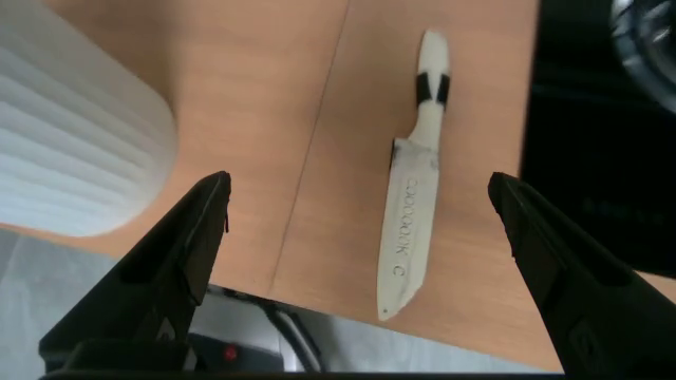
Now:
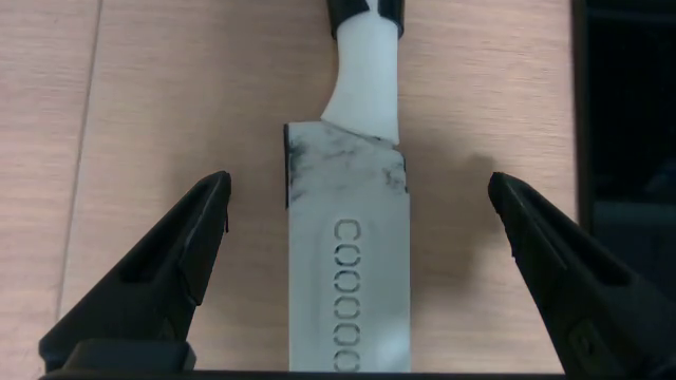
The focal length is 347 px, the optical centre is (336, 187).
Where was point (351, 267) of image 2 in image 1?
[415, 191]
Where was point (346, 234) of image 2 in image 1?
[415, 179]
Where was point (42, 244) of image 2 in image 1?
[280, 172]
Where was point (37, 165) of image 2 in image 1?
[284, 139]
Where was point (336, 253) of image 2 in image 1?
[410, 185]
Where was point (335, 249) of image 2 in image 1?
[410, 183]
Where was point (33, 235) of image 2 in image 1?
[277, 168]
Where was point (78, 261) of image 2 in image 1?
[294, 181]
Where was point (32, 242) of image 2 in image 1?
[276, 170]
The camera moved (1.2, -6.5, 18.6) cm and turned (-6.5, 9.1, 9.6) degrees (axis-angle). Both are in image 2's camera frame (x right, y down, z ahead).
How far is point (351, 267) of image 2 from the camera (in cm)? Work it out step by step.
Match in image 1: (415, 191)
Lens distortion: small
Corrected for the turn = (415, 191) rotated by (6.5, -9.1, -9.6) degrees = (355, 143)
Parallax in y = 143 - 267 = -124 px
Pixels from centre = 143 - 187 = -44 px
Depth = (focal length * move down - pixels from centre * move ahead) / parallax = (347 * (-6.5) - (-44) * 18.6) / (-124) = (-2255.5 - (-818.4)) / (-124) = -1437.1 / (-124) = 11.6 cm
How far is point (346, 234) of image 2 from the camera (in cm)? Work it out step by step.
Match in image 1: (415, 179)
Lens distortion: small
Corrected for the turn = (415, 179) rotated by (6.5, -9.1, -9.6) degrees = (354, 132)
Parallax in y = 132 - 234 = -102 px
Pixels from centre = 132 - 187 = -55 px
Depth = (focal length * move down - pixels from centre * move ahead) / parallax = (347 * (-6.5) - (-55) * 18.6) / (-102) = (-2255.5 - (-1023)) / (-102) = -1232.5 / (-102) = 12.1 cm
